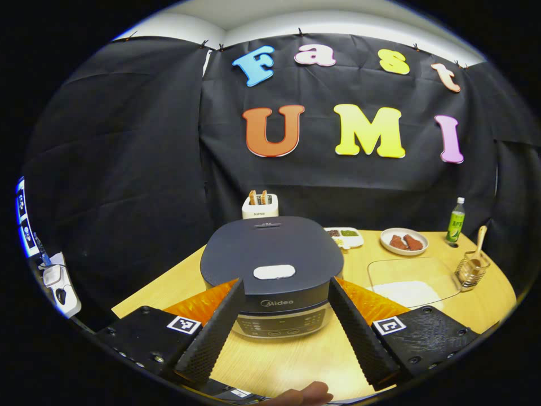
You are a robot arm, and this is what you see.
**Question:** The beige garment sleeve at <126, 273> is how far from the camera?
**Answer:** I can't answer that: there isn't a beige garment sleeve in the photo.

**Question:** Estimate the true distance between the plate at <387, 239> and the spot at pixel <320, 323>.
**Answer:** Approximately 48.1 centimetres

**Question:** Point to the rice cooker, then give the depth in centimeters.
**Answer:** <271, 270>, 20.6 centimetres

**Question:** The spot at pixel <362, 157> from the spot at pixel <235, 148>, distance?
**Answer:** Approximately 58.4 centimetres

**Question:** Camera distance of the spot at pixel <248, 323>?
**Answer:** Approximately 18.9 centimetres

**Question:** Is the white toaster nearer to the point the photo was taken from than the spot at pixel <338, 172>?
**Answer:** Yes

